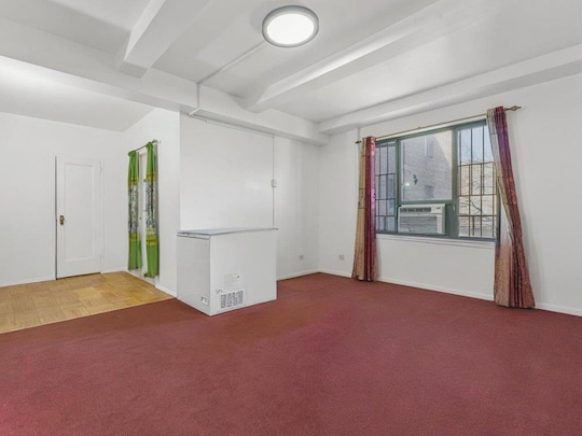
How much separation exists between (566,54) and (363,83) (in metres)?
1.91

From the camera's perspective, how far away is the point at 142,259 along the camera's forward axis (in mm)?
4803

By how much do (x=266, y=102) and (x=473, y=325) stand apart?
136 inches

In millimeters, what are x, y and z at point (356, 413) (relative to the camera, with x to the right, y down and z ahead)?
(361, 1108, 1695)

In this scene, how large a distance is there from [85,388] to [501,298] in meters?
4.23

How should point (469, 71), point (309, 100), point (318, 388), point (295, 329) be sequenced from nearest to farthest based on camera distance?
point (318, 388) < point (295, 329) < point (469, 71) < point (309, 100)

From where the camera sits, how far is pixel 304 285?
4669 mm

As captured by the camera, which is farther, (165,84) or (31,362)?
(165,84)

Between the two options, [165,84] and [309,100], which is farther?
[309,100]

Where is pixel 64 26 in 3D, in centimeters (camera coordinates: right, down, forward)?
(-194, -163, 241)

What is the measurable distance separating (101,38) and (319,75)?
6.90 feet

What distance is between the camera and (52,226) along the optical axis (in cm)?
477

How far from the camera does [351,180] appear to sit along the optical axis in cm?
531

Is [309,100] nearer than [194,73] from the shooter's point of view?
No

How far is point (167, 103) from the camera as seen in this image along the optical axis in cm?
345

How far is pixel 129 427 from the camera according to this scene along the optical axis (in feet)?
4.95

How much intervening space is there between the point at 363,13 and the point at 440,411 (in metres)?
2.85

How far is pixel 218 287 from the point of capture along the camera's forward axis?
10.9 feet

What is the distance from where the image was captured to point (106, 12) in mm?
2278

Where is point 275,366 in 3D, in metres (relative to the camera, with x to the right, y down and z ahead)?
(-0.12, 1.10, 2.18)

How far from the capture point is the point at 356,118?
15.9 feet

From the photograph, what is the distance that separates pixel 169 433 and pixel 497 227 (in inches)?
159

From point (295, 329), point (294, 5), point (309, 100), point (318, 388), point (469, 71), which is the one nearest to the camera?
point (318, 388)
